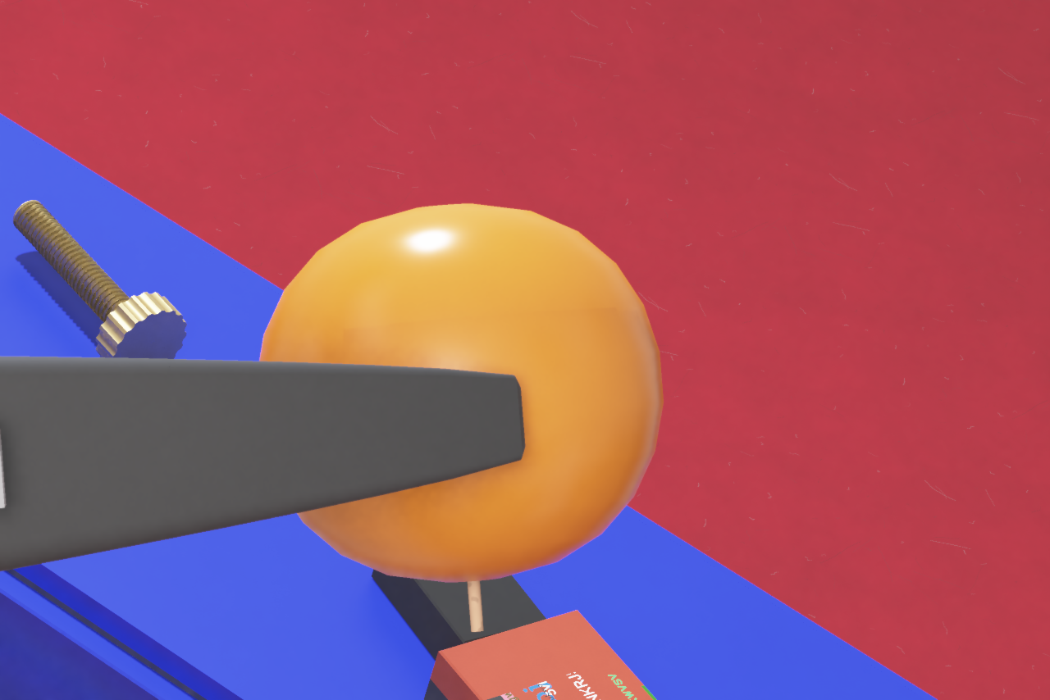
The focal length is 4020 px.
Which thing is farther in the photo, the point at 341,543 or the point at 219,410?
the point at 341,543

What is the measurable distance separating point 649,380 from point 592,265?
0.082 feet

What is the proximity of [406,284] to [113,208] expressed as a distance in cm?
109.0

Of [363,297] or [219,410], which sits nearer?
[219,410]

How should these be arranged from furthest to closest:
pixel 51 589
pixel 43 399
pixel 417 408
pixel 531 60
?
pixel 531 60 → pixel 51 589 → pixel 417 408 → pixel 43 399

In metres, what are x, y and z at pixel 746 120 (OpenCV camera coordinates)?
(0.165, -0.171, 3.005)

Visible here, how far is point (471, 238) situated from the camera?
2.513 ft

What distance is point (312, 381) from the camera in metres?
0.717

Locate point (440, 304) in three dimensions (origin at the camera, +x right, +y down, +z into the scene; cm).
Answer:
(-1.6, -0.9, 75.6)

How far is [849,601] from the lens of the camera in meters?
2.588

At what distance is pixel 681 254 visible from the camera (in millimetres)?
2848

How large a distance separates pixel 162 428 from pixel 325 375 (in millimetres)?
35

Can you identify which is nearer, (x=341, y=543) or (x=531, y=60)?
(x=341, y=543)

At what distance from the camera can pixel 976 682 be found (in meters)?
2.554

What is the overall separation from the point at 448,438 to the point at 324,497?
0.096 ft

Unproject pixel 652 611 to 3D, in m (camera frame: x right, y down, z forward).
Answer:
(0.054, 0.111, 1.703)

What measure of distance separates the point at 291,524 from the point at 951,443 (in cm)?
112.6

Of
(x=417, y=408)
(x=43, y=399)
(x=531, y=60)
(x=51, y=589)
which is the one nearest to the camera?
(x=43, y=399)

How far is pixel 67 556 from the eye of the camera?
27.16 inches

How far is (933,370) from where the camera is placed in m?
2.811

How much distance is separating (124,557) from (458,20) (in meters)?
1.413

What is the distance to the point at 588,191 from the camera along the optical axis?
113.47 inches

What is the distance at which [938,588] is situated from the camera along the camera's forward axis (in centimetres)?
262.0
